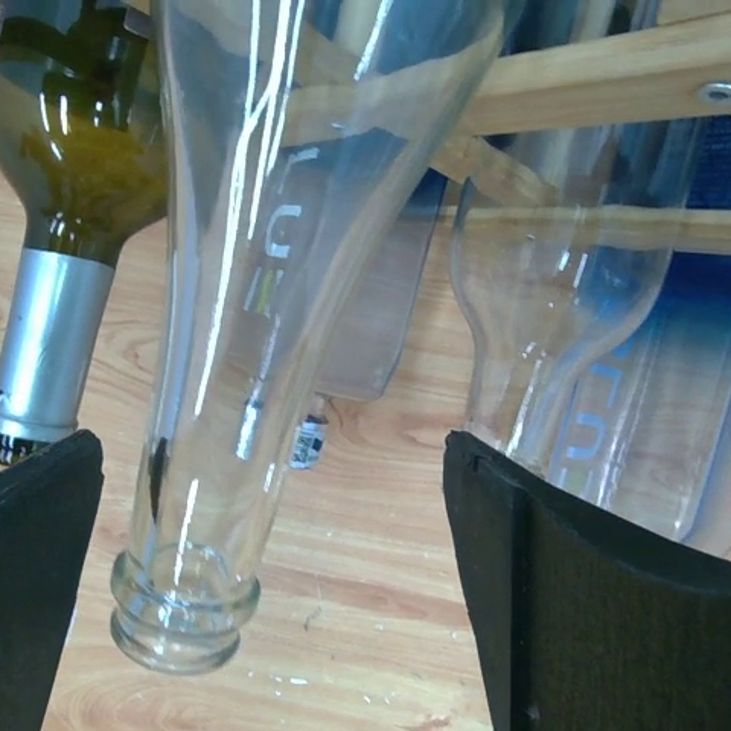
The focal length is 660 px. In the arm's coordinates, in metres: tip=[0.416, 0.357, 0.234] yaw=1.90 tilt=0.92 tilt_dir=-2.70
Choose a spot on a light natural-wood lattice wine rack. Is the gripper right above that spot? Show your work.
Light natural-wood lattice wine rack: at (632, 70)
Spot straight below the gripper: (270, 447)
Error right in the picture ~ 0.071 m
Error up in the picture ~ 0.072 m
Picture right, in the arm's axes = (cos(yaw), sin(yaw)) = (cos(1.90), sin(1.90)) = (-0.323, 0.946)
Picture up, in the arm's axes = (-sin(yaw), cos(yaw)) = (-0.946, -0.323)
Move = error right * picture right + error up * picture up = 0.071 * (-0.323, 0.946) + 0.072 * (-0.946, -0.323) = (-0.091, 0.044) m
New position = tip + move = (0.416, 0.357) + (-0.091, 0.044) = (0.325, 0.401) m
Distance to move = sqrt((-0.091)**2 + 0.044**2) = 0.101 m
Lined up (within 0.02 m)? 0.101 >= 0.02, so no
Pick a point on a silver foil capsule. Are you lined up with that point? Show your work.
Silver foil capsule: at (37, 320)
Spot straight below the gripper: (270, 447)
Error right in the picture ~ -0.079 m
Error up in the picture ~ 0.033 m
Picture right, in the arm's axes = (cos(yaw), sin(yaw)) = (cos(1.90), sin(1.90)) = (-0.323, 0.946)
Picture up, in the arm's axes = (-sin(yaw), cos(yaw)) = (-0.946, -0.323)
Move = error right * picture right + error up * picture up = -0.079 * (-0.323, 0.946) + 0.033 * (-0.946, -0.323) = (-0.006, -0.085) m
New position = tip + move = (0.416, 0.357) + (-0.006, -0.085) = (0.410, 0.272) m
Distance to move = sqrt((-0.006)**2 + (-0.085)**2) = 0.085 m
Lined up (within 0.02 m)? 0.085 >= 0.02, so no
